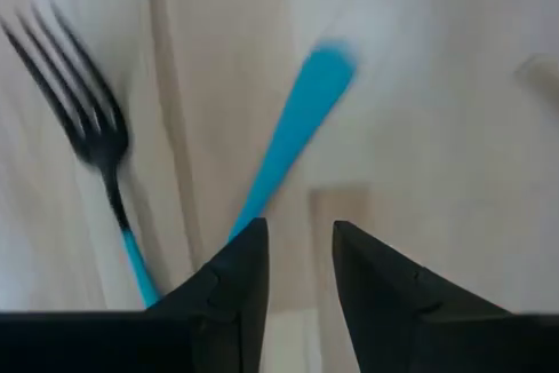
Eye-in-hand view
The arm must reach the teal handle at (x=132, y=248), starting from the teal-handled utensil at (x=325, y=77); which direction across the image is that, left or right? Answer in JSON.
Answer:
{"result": "left"}
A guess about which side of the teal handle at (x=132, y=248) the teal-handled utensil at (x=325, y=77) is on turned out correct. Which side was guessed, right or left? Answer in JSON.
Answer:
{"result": "right"}
